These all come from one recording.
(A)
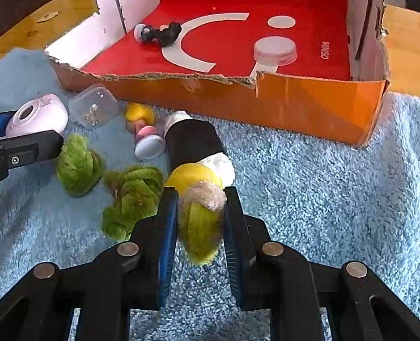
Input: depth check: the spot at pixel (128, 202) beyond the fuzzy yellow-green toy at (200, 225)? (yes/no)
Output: yes
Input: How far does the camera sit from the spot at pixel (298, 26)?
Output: 26.2cm, roughly.
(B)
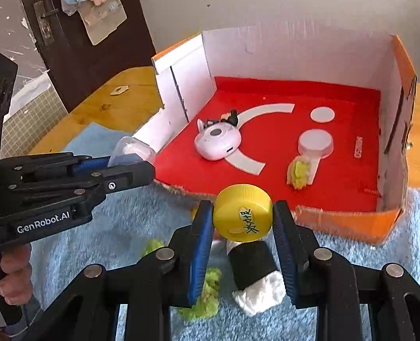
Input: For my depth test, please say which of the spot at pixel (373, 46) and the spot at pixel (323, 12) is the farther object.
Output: That would be the spot at pixel (323, 12).
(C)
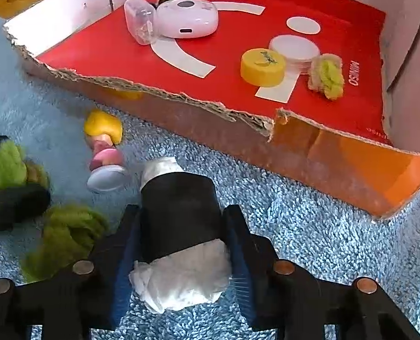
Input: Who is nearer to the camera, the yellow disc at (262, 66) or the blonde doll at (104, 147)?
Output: Going with the blonde doll.
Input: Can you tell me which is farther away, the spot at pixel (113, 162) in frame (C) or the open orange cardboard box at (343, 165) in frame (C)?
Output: I think the spot at pixel (113, 162) in frame (C).
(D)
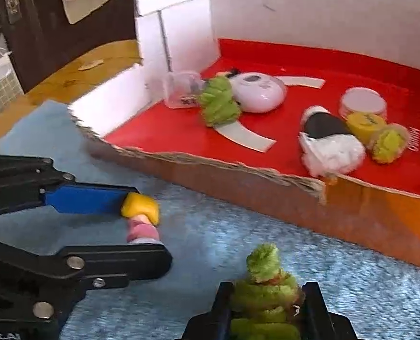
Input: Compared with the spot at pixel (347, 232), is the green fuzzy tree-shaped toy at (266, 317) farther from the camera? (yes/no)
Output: no
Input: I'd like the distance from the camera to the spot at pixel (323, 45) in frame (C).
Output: 20.8cm, roughly.
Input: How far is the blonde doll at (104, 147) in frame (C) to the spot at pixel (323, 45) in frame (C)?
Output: Estimated: 19.1cm.
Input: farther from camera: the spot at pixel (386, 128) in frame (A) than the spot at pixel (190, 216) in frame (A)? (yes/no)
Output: yes
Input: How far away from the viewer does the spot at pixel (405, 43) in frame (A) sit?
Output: Looks like 24.5cm.
